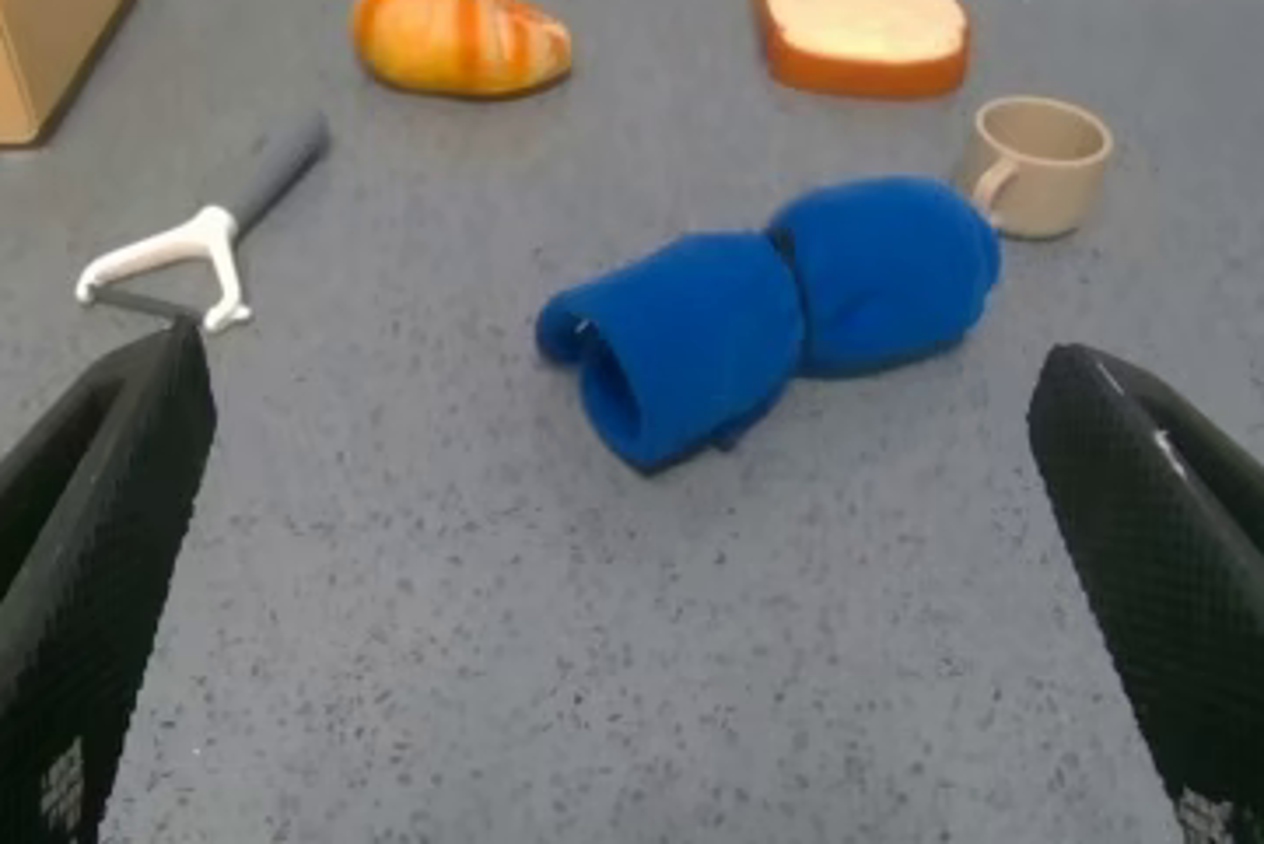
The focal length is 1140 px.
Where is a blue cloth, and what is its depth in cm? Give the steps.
Position in the image: (677, 334)
Edge pixels: (583, 398), (796, 299)
Size in the image = sqrt((796 - 583)^2 + (398 - 299)^2) = 235 px
Real size: about 7.7 cm
Depth = focal length * real size / size in the image = 1140 * 7.7 / 235 = 37.4 cm
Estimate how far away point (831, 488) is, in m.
0.365
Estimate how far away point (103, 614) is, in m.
0.094
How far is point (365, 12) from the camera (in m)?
0.544
